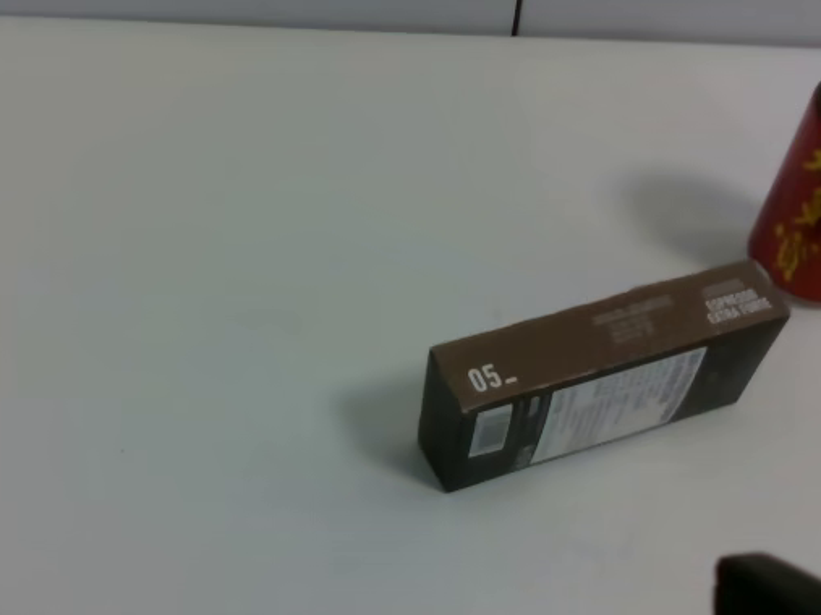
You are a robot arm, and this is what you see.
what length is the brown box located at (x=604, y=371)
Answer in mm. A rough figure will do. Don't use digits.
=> One hundred fifty-nine millimetres
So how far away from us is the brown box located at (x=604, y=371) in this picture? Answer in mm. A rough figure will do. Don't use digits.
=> Three hundred eighty-seven millimetres
